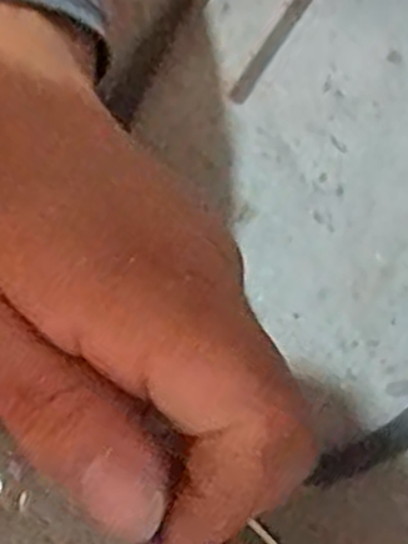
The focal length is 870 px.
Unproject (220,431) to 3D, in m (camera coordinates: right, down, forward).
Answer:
(0.003, 0.033, 0.176)

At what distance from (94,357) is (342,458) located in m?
0.307

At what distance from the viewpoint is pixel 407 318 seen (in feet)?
1.609

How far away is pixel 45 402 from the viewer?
0.611 feet

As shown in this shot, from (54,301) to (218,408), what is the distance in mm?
42

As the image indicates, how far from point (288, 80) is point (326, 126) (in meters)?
0.035

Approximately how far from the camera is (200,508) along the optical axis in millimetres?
178

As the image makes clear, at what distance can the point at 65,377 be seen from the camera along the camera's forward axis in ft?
0.618

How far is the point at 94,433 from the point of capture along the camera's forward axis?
185 mm

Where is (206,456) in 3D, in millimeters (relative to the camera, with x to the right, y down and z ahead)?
(0, 38, 179)

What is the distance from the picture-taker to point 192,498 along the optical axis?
17.9 centimetres

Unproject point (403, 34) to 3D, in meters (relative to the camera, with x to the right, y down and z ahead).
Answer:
(0.121, -0.141, 0.553)

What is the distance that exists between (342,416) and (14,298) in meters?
0.314

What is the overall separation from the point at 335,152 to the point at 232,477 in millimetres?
371

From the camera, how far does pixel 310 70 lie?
1.767 ft

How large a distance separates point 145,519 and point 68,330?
4.4cm

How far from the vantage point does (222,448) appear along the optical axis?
17.6 centimetres

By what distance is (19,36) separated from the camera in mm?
227
